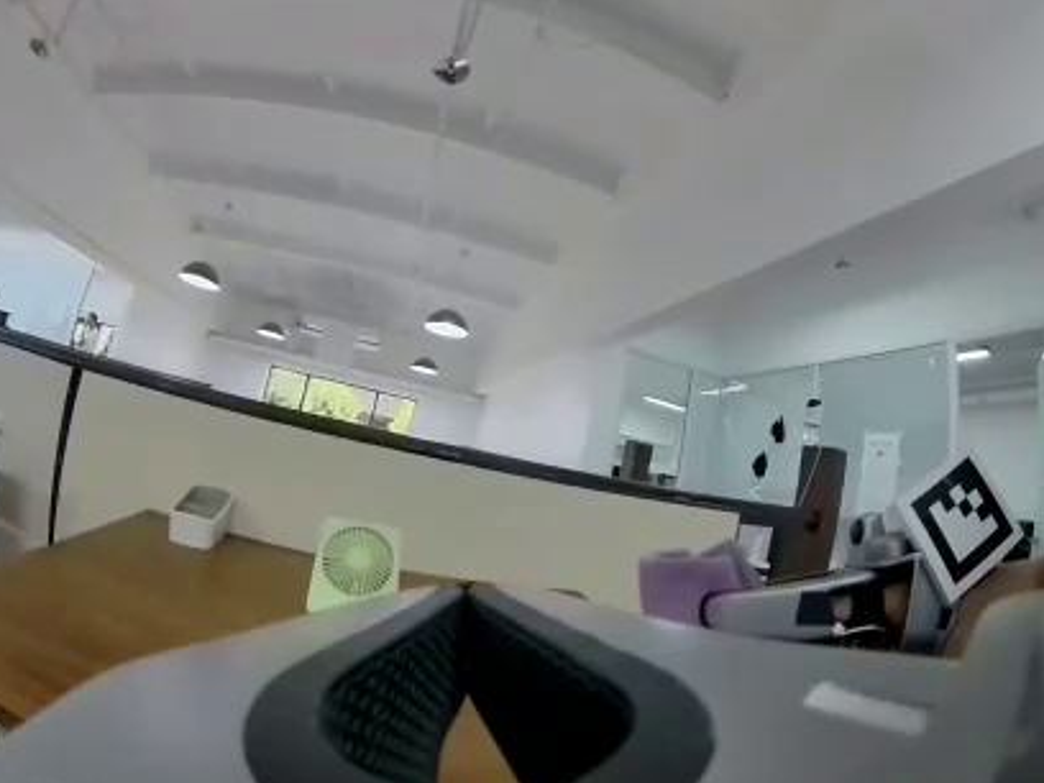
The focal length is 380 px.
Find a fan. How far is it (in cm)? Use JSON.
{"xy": [359, 556], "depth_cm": 56.8}
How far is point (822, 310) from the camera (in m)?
2.522
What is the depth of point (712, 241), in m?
2.067
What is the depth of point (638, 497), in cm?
92.1
